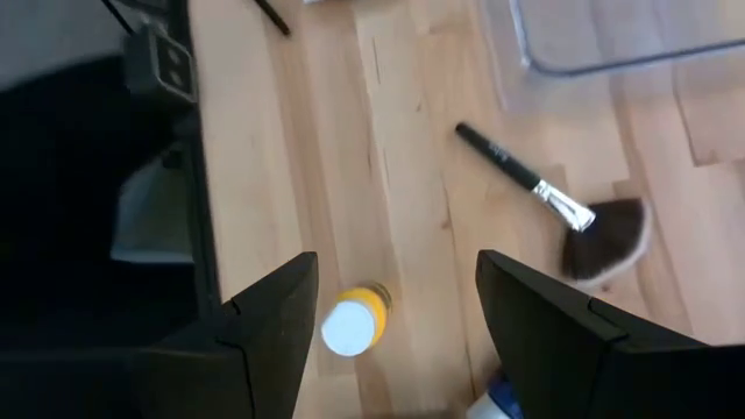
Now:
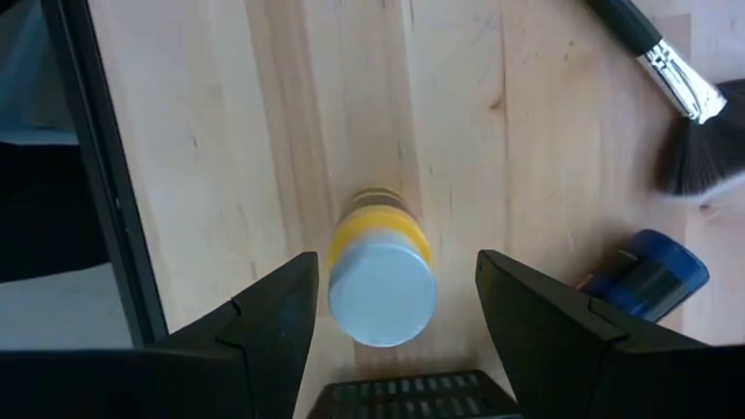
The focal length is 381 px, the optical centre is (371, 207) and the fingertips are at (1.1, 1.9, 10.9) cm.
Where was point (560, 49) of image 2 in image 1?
[482, 190]
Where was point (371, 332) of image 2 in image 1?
[346, 350]
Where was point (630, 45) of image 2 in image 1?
[524, 184]
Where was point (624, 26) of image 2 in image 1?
[517, 172]
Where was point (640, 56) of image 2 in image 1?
[532, 190]
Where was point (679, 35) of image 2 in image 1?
[558, 178]
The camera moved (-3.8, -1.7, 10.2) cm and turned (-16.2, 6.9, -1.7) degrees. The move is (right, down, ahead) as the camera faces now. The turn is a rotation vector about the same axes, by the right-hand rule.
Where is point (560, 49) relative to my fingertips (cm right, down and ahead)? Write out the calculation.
In image 1: (482, 190)
Lens distortion: small
Without the rotation = (482, 190) rotated by (16.2, -6.9, 1.7) degrees = (440, 82)
Shift in x = 440 - 560 = -120 px
Pixels from centre = 440 - 371 = 69 px
Depth = (focal length · move right - pixels from centre · move ahead) / shift = (381 · (-3.8) - 69 · 10.2) / (-120) = (-1447.8 - 703.8) / (-120) = -2151.6 / (-120) = 17.9 cm
Right of the camera = (x - centre x) · depth / focal length = (560 - 371) · 17.9 / 381 = 8.9 cm
Down from the camera = (y - centre y) · depth / focal length = (49 - 207) · 17.9 / 381 = -7.4 cm
Offset = (right, down, depth) - fingertips = (8.9, -7.4, 17.9) - (1.1, 1.9, 10.9) = (7.8, -9.3, 7.0) cm
If I closed now, would that point be between the fingertips? no
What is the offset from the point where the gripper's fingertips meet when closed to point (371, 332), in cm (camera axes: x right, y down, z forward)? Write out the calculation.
In image 1: (346, 350)
Lens distortion: small
Without the rotation = (346, 350) rotated by (16.2, -6.9, 1.7) degrees = (300, 236)
Shift in y = 236 - 332 = -96 px
Pixels from centre = 236 - 207 = 29 px
Depth = (focal length · move down - pixels from centre · move ahead) / shift = (381 · (-1.7) - 29 · 10.2) / (-96) = (-647.7 - 295.8) / (-96) = -943.5 / (-96) = 9.8 cm
Right of the camera = (x - centre x) · depth / focal length = (371 - 371) · 9.8 / 381 = 0.0 cm
Down from the camera = (y - centre y) · depth / focal length = (332 - 207) · 9.8 / 381 = 3.2 cm
Offset = (right, down, depth) - fingertips = (0.0, 3.2, 9.8) - (1.1, 1.9, 10.9) = (-1.1, 1.3, -1.1) cm
If I closed now, would that point be between the fingertips? yes
